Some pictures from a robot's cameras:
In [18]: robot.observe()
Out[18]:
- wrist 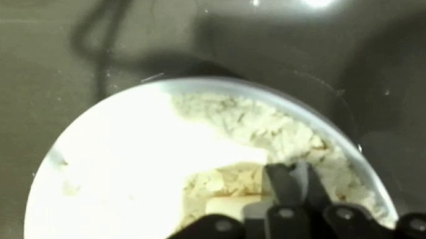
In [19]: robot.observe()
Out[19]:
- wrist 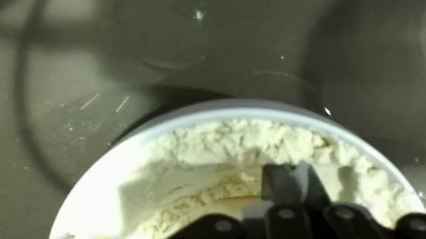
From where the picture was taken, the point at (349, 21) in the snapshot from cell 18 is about 22.5 cm away.
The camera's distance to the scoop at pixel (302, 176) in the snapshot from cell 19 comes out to 15.7 cm.
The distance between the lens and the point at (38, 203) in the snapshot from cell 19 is 25.1 cm.
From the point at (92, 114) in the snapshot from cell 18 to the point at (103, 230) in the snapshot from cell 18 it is 5.2 cm.
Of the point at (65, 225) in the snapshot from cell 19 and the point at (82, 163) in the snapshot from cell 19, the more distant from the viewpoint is the point at (82, 163) in the snapshot from cell 19.
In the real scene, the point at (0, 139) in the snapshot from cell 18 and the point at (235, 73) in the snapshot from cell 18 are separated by 15.2 cm, point to point.
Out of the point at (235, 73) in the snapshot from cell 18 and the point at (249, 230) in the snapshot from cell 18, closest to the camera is the point at (249, 230) in the snapshot from cell 18.
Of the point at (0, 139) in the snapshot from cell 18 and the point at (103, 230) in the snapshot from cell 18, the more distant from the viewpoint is the point at (0, 139) in the snapshot from cell 18.
